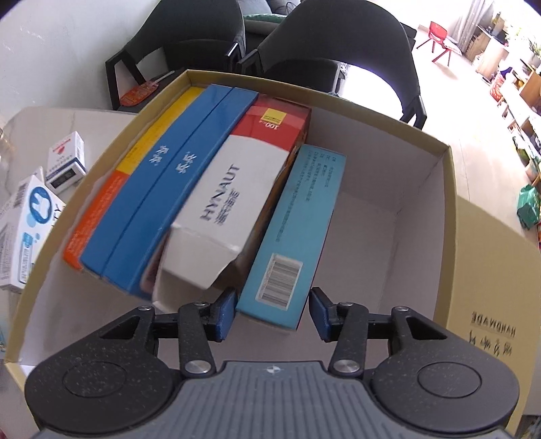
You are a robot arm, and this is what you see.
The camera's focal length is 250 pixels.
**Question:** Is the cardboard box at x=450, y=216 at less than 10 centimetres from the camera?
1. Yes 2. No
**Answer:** 2

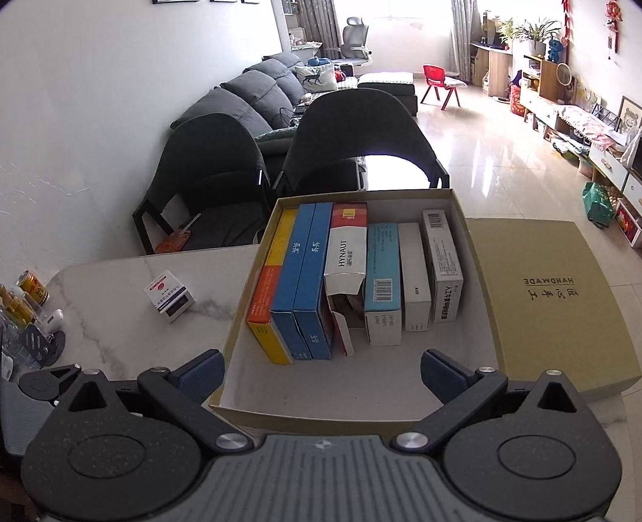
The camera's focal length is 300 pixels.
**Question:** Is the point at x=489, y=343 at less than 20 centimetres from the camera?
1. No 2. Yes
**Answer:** 1

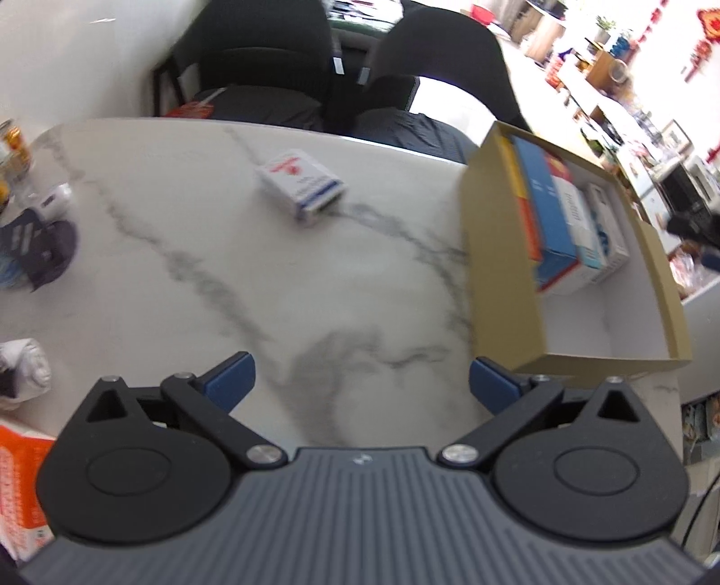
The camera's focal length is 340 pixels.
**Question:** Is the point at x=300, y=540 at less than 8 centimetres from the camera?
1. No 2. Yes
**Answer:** 2

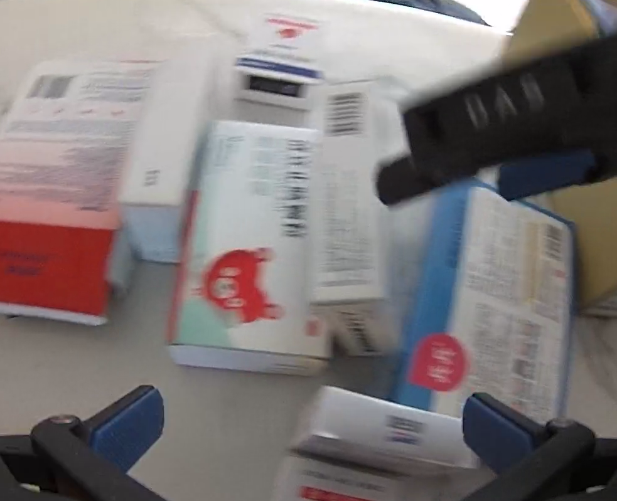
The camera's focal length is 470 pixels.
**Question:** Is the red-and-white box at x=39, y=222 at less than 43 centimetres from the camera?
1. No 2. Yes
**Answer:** 2

